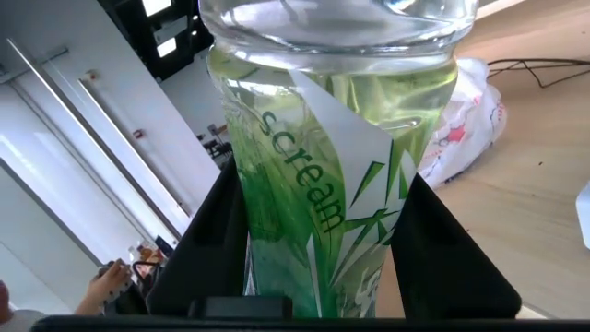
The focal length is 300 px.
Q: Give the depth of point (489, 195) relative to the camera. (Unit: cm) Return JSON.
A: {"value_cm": 38.0}
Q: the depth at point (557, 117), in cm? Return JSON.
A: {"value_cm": 42.2}
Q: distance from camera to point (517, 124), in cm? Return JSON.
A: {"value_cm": 46.1}
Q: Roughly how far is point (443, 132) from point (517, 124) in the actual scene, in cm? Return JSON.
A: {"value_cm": 13.8}
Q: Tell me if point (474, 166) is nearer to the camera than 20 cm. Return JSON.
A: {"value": false}
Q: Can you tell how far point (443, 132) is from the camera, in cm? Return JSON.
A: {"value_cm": 42.5}
